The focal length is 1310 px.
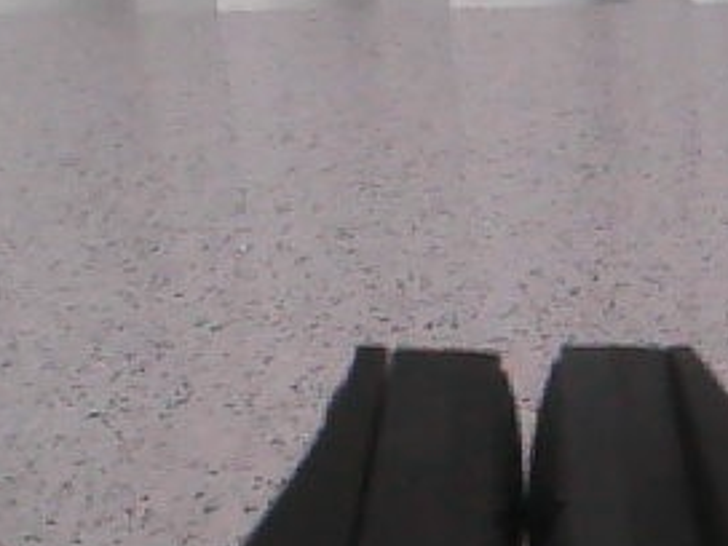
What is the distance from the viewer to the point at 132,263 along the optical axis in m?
0.431

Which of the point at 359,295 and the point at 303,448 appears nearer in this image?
the point at 303,448

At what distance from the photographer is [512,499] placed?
96 mm

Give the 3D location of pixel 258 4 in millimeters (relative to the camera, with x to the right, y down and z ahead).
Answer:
(-59, -150, 737)

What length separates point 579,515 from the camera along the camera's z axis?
9.3cm

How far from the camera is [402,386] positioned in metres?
0.108

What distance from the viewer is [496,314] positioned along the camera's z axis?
0.374 m

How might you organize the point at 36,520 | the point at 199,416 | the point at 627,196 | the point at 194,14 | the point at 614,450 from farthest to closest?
1. the point at 194,14
2. the point at 627,196
3. the point at 199,416
4. the point at 36,520
5. the point at 614,450

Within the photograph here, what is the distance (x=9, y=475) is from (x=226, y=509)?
0.056 m

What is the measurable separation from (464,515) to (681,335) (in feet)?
0.893

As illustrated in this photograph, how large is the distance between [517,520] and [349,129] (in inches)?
17.62

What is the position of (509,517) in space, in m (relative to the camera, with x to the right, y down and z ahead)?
(0.010, 0.017, 0.094)

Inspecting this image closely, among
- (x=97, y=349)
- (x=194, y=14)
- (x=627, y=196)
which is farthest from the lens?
(x=194, y=14)

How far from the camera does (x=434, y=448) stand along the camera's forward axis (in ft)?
0.326

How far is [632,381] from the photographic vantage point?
0.359 ft

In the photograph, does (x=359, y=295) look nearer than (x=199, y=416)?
No

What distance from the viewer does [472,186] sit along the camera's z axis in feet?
1.531

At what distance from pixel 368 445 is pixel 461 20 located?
24.17 inches

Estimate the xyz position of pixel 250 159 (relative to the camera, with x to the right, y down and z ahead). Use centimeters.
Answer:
(-4.3, -4.4, 51.2)

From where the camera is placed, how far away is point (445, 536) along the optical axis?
90 millimetres

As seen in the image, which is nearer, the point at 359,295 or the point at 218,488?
the point at 218,488

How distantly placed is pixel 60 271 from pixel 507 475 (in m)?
0.348
